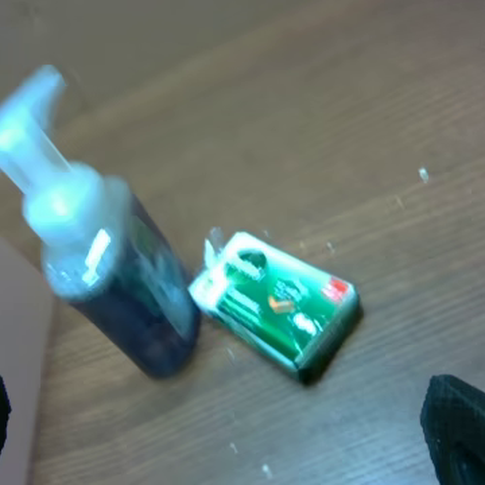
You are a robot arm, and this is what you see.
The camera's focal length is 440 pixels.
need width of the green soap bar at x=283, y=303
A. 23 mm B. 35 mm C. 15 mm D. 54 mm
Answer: D
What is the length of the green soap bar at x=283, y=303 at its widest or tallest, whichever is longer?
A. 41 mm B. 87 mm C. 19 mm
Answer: B
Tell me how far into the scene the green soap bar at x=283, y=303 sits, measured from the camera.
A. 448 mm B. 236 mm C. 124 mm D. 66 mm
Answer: B
